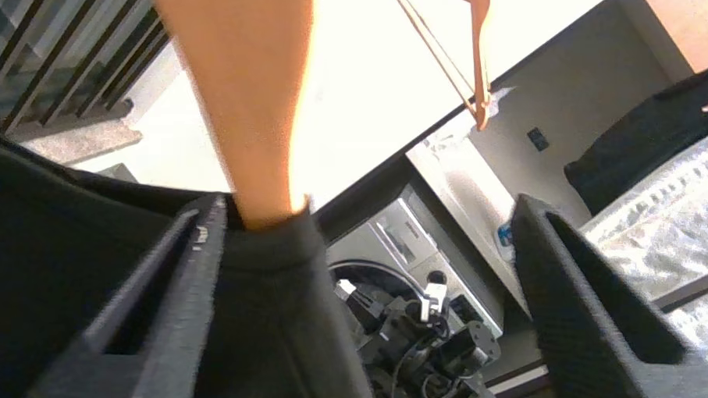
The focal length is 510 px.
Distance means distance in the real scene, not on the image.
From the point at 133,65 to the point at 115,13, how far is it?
29.9 centimetres

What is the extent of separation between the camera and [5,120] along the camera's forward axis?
1225 millimetres

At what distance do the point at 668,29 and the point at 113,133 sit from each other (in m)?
1.62

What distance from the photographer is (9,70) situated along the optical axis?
1092mm

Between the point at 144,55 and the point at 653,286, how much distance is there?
1.39m

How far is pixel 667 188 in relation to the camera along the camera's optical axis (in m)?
0.81

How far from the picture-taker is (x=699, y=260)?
826 millimetres

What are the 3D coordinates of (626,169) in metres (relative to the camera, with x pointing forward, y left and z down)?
(1.089, -0.561, -0.059)

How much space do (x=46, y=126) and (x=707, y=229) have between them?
1.53 meters

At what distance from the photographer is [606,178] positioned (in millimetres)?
1118

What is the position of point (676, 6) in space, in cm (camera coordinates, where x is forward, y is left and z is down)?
(140.3, -83.6, -49.7)

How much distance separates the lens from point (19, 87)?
1173mm

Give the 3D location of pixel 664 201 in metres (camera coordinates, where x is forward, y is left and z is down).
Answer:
(0.820, -0.482, 0.005)

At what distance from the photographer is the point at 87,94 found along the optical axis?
1445 mm

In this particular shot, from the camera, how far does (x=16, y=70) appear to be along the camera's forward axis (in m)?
1.11

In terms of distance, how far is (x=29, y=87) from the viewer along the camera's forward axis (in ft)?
3.94
